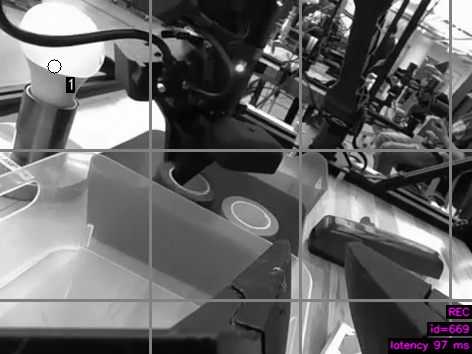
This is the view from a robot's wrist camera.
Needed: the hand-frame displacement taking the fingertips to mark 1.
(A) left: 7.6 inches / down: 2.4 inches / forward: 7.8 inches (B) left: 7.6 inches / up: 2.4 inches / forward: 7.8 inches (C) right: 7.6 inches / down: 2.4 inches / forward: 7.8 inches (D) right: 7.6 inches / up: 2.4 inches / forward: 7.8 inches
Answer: (B)
